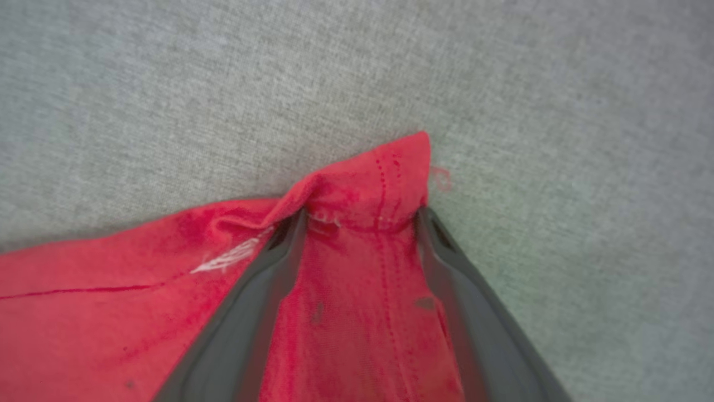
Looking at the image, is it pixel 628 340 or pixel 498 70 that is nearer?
pixel 498 70

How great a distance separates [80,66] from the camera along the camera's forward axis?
77mm

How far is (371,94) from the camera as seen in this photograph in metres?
0.08

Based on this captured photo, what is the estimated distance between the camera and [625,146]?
0.281 ft

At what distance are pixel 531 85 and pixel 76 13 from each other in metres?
0.13

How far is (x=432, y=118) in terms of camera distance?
82 millimetres

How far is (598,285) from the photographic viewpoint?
0.312 ft

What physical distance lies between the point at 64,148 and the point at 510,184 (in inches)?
5.70

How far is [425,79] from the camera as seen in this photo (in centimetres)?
7.8

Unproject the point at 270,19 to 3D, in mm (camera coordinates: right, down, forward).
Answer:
(-23, -49, 73)

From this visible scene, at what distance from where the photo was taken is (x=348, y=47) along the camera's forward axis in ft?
0.25

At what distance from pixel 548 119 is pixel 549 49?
0.02m

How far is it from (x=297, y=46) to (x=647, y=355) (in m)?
0.18

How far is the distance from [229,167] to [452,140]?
70 millimetres

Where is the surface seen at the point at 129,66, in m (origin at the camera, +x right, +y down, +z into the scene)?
(-0.065, -0.038, 0.075)

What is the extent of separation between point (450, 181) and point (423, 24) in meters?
0.05

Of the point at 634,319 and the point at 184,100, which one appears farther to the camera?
the point at 634,319

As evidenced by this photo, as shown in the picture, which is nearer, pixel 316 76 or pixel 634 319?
pixel 316 76

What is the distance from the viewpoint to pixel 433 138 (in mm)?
84

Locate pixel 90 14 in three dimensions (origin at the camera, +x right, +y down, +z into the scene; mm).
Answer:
(-74, -51, 70)

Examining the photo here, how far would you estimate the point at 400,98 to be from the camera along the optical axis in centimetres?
8.1
